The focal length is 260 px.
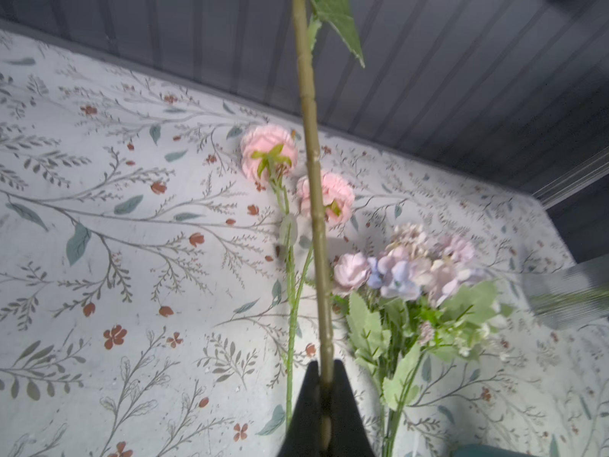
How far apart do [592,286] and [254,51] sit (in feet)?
1.99

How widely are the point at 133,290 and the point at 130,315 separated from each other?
0.02 m

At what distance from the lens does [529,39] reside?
36.9cm

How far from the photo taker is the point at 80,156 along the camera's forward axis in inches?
11.64

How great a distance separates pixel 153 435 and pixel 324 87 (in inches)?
18.45

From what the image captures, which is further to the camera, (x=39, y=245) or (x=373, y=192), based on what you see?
(x=373, y=192)

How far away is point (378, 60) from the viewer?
0.40 metres

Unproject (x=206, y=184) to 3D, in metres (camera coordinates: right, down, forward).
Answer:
(-0.119, -0.051, 0.329)

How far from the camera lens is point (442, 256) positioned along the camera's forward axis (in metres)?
0.27

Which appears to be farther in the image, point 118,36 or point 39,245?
point 118,36

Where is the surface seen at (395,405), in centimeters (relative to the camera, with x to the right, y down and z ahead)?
(8.8, 15.8, 23.9)

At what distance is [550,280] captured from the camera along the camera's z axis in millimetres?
397

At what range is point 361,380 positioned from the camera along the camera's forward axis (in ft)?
0.89

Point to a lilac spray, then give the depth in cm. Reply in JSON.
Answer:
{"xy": [413, 269], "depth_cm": 24.0}

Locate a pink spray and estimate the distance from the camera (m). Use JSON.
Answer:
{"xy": [270, 151], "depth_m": 0.329}

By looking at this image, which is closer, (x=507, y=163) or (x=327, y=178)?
(x=327, y=178)

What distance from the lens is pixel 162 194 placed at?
304 millimetres

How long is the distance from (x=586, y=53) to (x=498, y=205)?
0.893 feet

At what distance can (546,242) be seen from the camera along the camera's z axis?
0.54 metres
